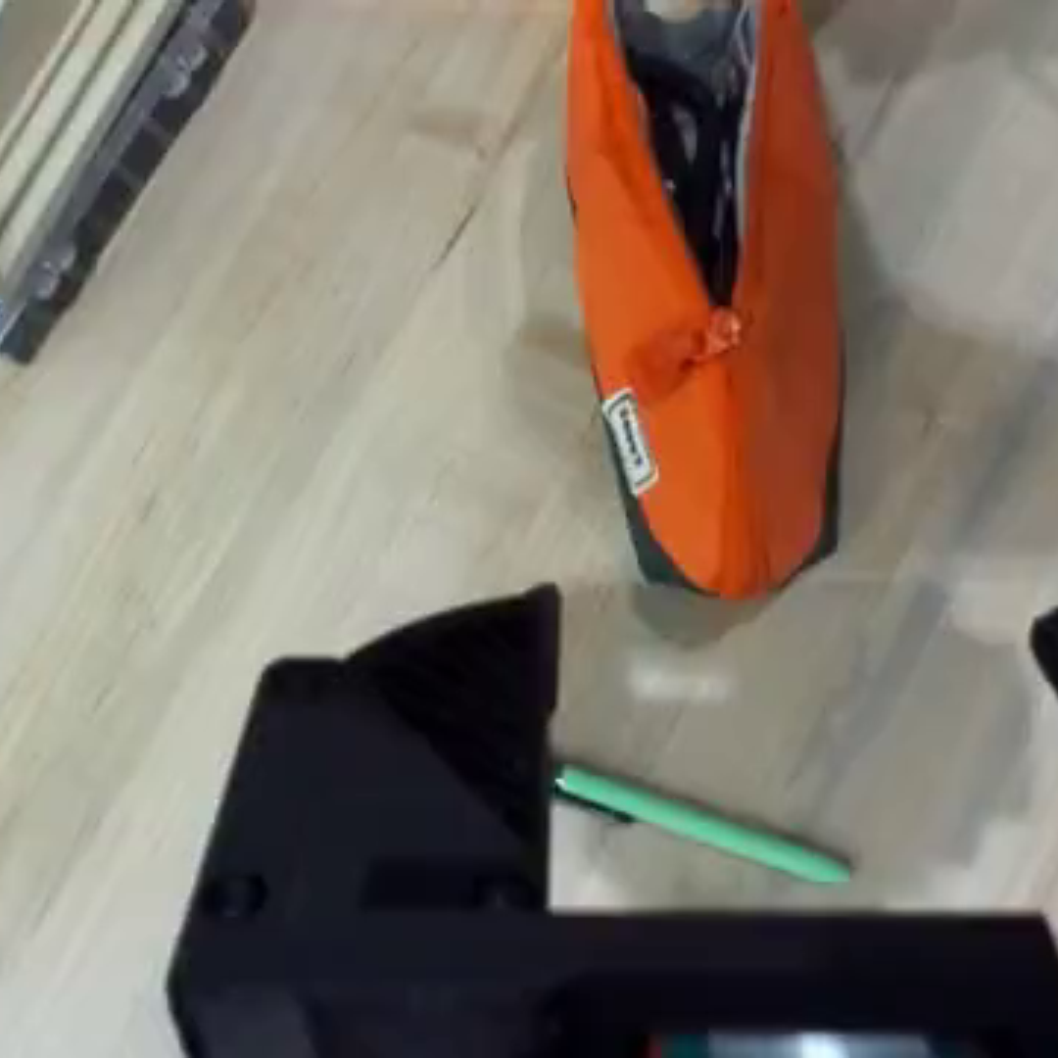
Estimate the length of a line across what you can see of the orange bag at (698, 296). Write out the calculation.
Physical size ≈ 9.0 cm
Edge pixels: (582, 300), (834, 292)
Size in the image = √((834 - 582)² + (300 - 292)²) = 252 px
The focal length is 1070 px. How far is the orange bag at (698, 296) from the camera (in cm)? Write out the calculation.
Distance from the camera = focal length · physical size / size in the image = 1070 · 9.0 / 252 = 38.2 cm
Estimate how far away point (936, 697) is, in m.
0.413
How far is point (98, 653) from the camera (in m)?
0.451
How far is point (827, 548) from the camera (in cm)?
42.2
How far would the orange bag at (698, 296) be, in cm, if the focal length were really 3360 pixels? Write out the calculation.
Distance from the camera = focal length · physical size / size in the image = 3360 · 9.0 / 252 = 120.0 cm
